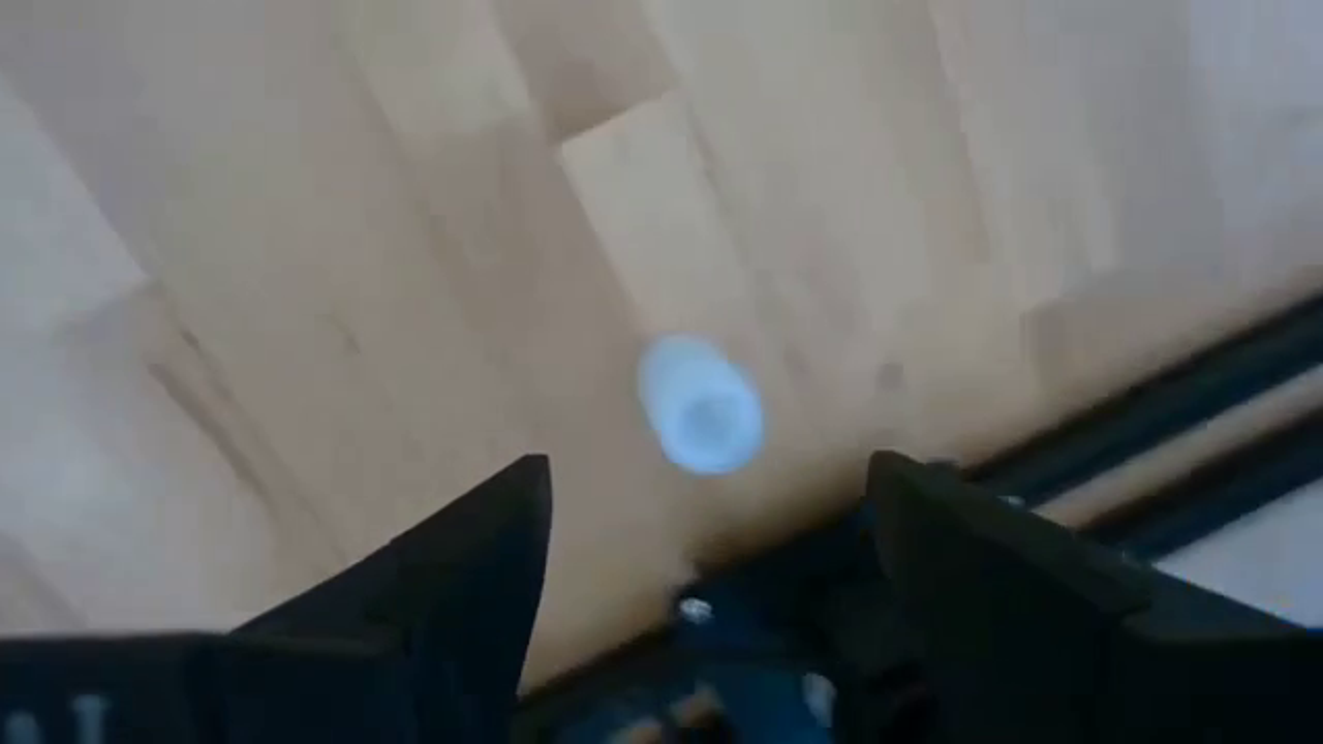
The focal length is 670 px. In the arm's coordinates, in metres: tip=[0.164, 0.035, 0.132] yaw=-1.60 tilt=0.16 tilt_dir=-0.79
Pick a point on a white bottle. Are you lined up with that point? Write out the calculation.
White bottle: at (699, 395)
Where the gripper would land: (646, 322)
Offset right in the picture ≈ 0.010 m
Offset up in the picture ≈ -0.012 m
Picture right, in the arm's axes = (cos(yaw), sin(yaw)) = (cos(-1.60), sin(-1.60)) = (-0.029, -1.000)
Picture up, in the arm's axes = (-sin(yaw), cos(yaw)) = (1.000, -0.029)
Move = offset right × picture right + offset up × picture up = 0.010 × (-0.029, -1.000) + (-0.012) × (1.000, -0.029) = (-0.012, -0.010) m
New position = tip + move = (0.164, 0.035) + (-0.012, -0.010) = (0.152, 0.025) m
Distance to move = √((-0.012)² + (-0.010)²) = 0.016 m
Lined up (within 0.02 m)? 0.016 < 0.02, so yes
